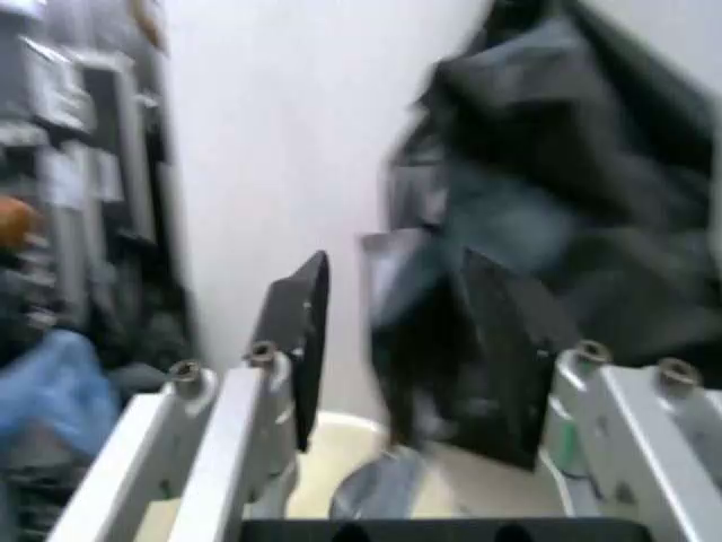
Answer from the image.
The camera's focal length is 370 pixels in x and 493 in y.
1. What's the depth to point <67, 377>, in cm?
69.6 centimetres.
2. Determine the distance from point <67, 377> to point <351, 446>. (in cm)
63.8 centimetres.
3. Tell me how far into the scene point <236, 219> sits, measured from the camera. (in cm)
68.5 centimetres.
